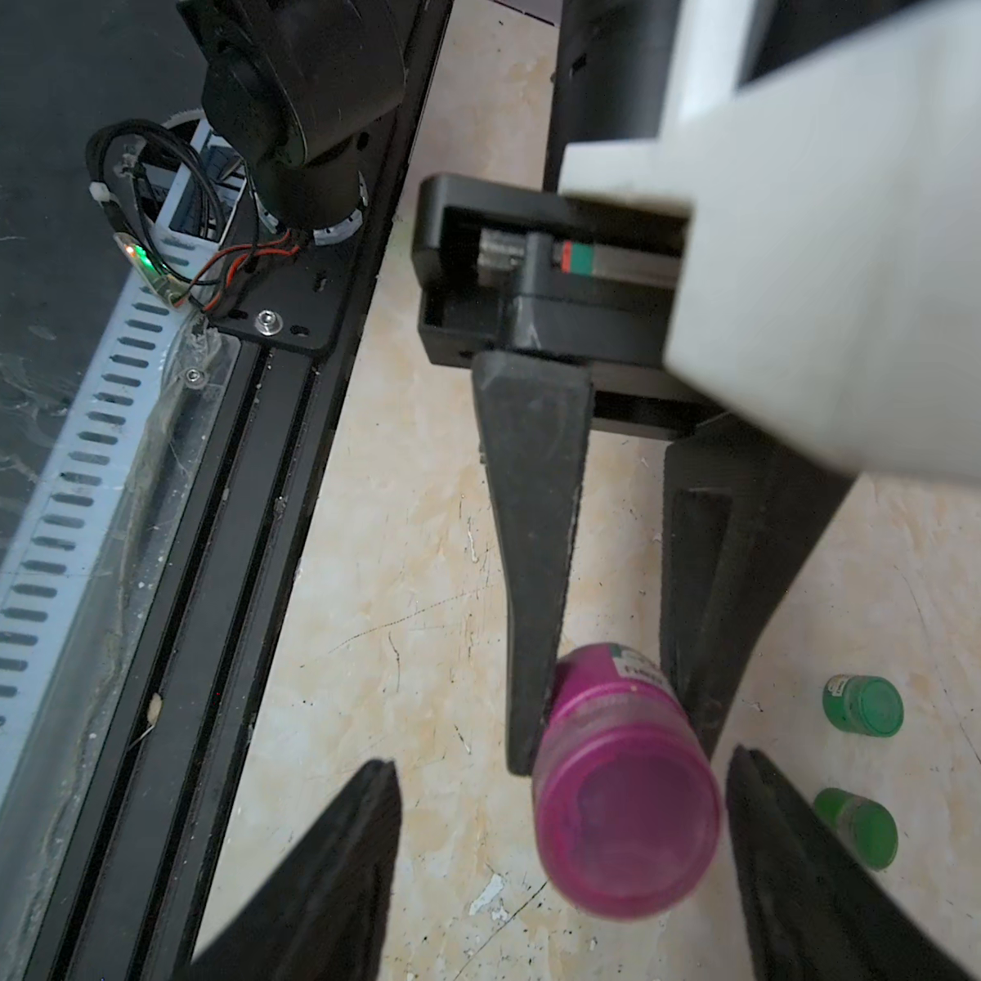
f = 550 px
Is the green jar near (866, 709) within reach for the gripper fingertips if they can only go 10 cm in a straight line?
Nope

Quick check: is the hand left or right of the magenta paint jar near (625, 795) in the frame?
Left

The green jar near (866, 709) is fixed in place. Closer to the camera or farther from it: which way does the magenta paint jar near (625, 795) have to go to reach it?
Farther

